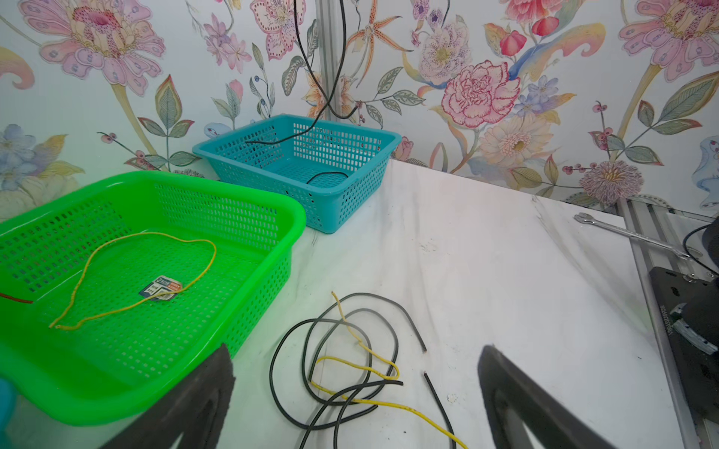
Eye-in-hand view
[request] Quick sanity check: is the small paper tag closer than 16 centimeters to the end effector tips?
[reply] Nope.
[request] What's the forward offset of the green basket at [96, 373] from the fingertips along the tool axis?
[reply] Looks like 10.3 centimeters.
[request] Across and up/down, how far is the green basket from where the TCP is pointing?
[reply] Slide 27.0 centimeters left and 16.4 centimeters down.
